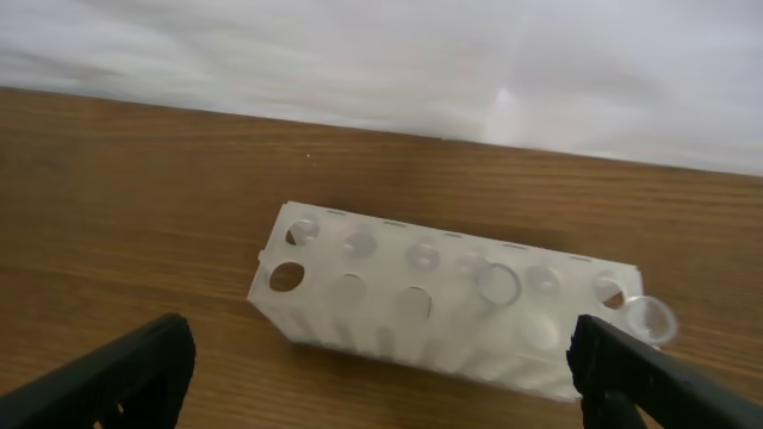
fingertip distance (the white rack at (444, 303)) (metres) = 0.084
